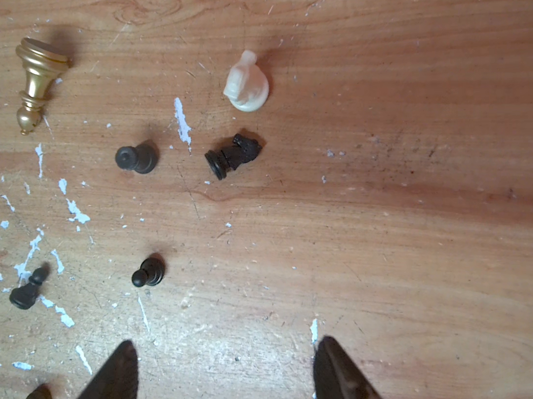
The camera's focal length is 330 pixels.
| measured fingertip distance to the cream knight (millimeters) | 119 |
